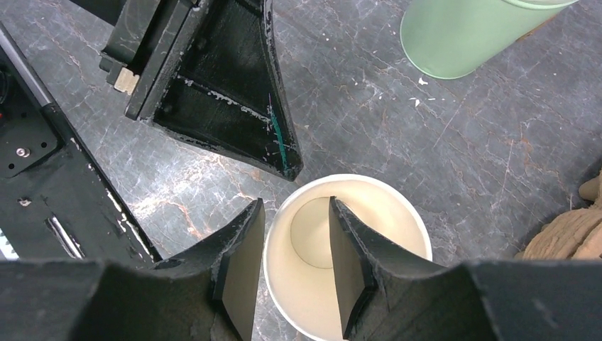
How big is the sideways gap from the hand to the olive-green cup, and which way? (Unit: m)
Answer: Right 0.141 metres
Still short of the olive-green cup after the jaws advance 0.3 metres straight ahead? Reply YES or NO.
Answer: NO
